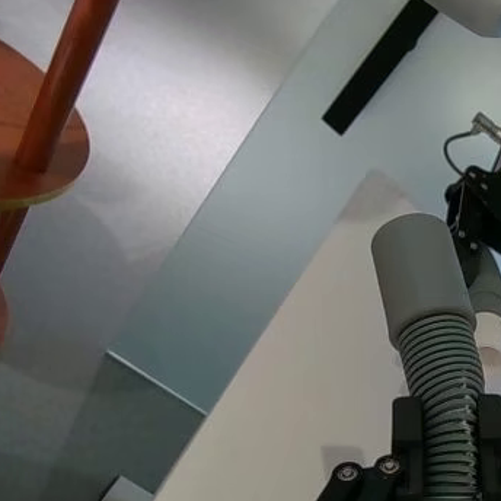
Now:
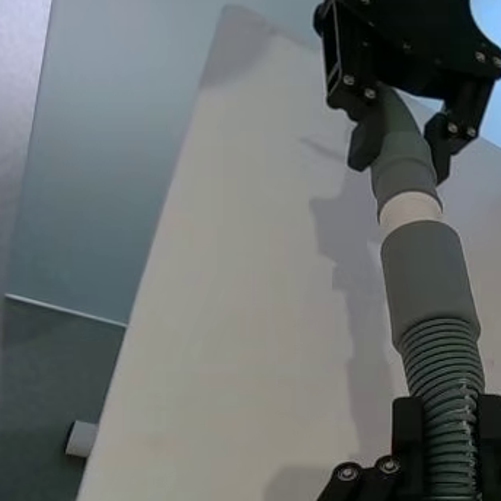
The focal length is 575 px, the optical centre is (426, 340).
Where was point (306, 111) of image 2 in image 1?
hidden
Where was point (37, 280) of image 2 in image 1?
[136, 345]
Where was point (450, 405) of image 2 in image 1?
moved
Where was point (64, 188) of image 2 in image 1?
[191, 276]
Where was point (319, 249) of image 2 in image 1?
[394, 360]
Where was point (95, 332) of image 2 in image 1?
[165, 403]
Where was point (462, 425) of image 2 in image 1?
moved
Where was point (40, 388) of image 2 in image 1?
[102, 438]
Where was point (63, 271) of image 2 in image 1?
[161, 343]
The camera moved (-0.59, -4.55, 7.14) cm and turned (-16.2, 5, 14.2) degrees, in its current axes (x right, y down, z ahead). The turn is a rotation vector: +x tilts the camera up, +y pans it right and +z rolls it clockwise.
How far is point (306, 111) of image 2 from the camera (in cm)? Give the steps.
In image 1: hidden, so can't triangulate
Depth ≈ 54.1 cm
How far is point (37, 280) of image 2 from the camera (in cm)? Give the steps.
In image 1: (136, 345)
Lens distortion: too large to triangulate
Depth ≈ 118.9 cm
